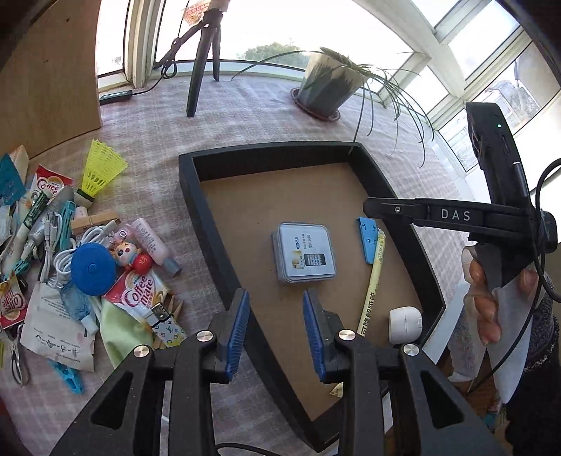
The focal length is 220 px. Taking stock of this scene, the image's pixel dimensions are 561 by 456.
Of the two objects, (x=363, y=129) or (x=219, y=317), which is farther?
(x=363, y=129)

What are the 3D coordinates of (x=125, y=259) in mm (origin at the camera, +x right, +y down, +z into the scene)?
(-148, 21, 171)

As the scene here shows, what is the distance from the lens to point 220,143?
0.292 metres

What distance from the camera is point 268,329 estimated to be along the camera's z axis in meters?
0.217

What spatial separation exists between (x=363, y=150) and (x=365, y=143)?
13.9 centimetres

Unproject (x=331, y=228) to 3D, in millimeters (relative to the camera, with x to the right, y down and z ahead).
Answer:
(79, -14, 305)

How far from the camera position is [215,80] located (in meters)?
0.358

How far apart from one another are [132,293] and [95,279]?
0.132ft

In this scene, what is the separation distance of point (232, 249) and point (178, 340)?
0.115 meters

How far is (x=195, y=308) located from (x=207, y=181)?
15.4 centimetres

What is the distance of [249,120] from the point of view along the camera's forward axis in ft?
1.103

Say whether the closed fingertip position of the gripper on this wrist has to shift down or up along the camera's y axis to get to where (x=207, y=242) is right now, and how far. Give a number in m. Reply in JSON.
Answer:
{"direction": "up", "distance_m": 0.030}

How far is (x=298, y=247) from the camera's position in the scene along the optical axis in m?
0.240

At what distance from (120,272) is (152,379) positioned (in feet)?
0.530

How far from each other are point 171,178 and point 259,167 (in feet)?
0.388

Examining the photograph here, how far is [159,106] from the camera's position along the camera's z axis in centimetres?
27.8

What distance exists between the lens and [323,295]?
0.846 ft

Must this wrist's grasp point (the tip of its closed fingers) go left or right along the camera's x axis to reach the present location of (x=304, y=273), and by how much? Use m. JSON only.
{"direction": "right", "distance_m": 0.030}

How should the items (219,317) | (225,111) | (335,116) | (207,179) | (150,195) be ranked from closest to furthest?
1. (219,317)
2. (150,195)
3. (207,179)
4. (225,111)
5. (335,116)

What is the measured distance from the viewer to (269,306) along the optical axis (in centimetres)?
22.8

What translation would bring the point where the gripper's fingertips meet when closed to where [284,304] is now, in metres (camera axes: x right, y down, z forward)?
(0.009, 0.041, 0.105)

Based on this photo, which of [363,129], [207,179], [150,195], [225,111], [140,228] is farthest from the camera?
[363,129]

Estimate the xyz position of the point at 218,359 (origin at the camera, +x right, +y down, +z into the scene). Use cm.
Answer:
(-2.1, 4.4, 6.8)

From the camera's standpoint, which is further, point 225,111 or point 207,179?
point 225,111

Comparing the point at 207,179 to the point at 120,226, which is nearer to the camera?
the point at 120,226

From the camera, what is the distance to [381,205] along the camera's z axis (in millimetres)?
171

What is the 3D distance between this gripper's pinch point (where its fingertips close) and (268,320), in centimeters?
10.6
